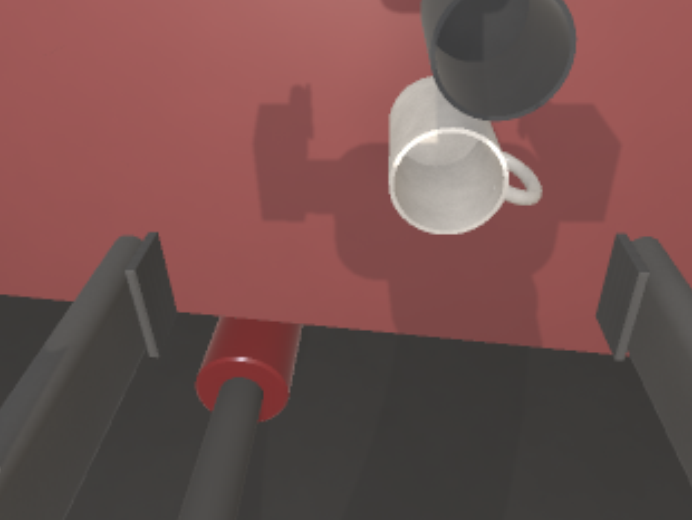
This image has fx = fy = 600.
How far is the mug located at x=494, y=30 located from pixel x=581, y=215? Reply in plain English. Close to 172 mm.
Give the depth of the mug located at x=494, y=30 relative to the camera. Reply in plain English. Roughly 399 mm from the viewpoint.
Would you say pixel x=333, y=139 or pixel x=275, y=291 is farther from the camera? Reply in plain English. Pixel x=275, y=291 is deeper.
